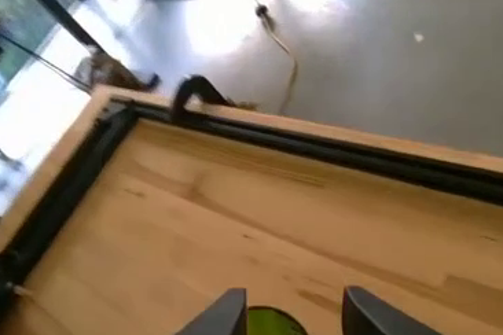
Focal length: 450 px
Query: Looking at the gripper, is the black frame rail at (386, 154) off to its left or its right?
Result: right
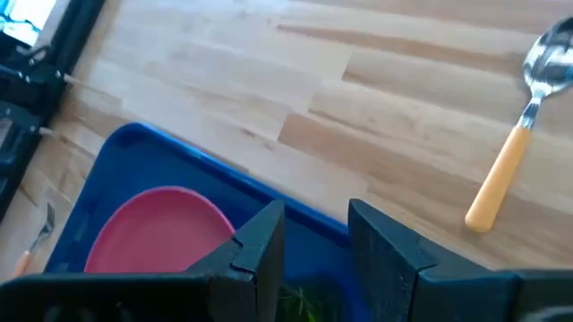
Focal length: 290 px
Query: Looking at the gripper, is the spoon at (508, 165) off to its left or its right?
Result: right
